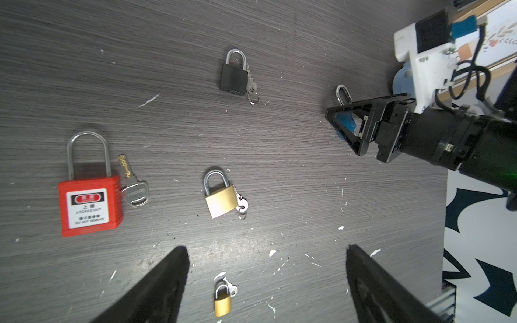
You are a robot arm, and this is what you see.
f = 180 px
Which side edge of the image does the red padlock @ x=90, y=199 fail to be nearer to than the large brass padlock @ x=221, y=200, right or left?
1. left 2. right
2
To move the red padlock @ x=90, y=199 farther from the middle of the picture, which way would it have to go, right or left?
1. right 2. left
2
